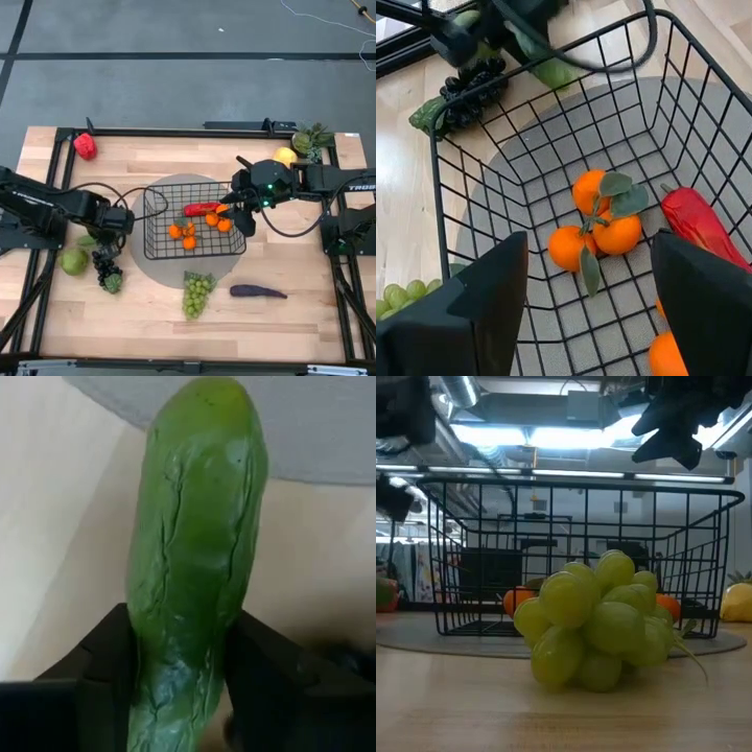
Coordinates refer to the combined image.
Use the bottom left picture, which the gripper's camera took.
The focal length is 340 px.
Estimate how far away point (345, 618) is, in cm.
15.0
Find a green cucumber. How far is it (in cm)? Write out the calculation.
Pixel: (192, 555)
Endpoints: (129, 557), (248, 574)
Span in pixels = √((248 − 129)² + (574 − 557)²) = 120 px
Physical span ≈ 3.0 cm
Depth = focal length × physical span ÷ span in pixels = 340 × 3.0 ÷ 120 = 8.5 cm
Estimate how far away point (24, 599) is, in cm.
15.1
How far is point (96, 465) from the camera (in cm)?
13.2
